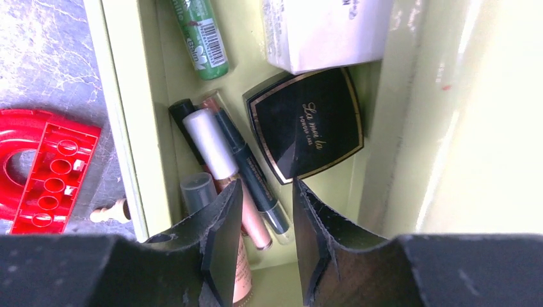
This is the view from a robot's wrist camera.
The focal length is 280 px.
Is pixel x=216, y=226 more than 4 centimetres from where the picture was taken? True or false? True.
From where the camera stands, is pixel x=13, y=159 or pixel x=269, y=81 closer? Pixel x=269, y=81.
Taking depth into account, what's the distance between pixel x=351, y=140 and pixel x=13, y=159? 25 centimetres.
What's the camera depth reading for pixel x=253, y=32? 16 centimetres.
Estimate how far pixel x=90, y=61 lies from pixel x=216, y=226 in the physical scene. 19 centimetres.
